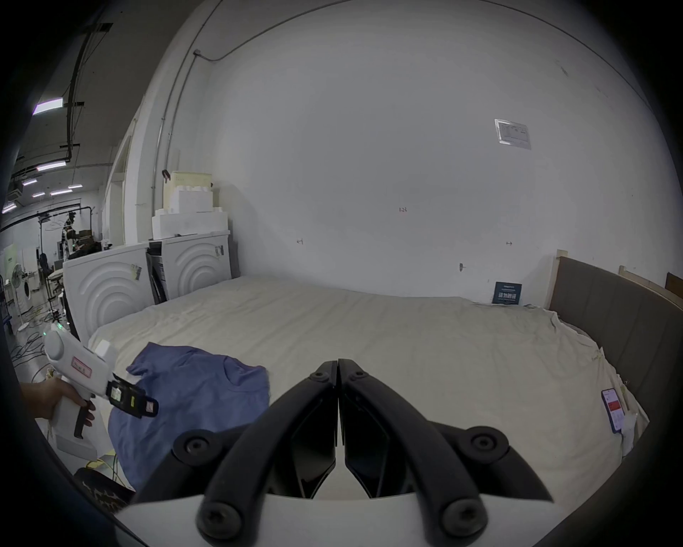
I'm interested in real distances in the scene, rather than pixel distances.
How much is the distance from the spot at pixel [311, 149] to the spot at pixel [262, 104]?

71.2 centimetres

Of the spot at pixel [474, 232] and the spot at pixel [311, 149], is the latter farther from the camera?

yes

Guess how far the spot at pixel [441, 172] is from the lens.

88.8 centimetres

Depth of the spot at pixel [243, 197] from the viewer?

140.2 centimetres

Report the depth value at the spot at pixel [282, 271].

139.3 centimetres

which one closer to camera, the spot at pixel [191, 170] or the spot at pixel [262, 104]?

the spot at pixel [262, 104]

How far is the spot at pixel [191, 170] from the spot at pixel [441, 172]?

239.4 centimetres

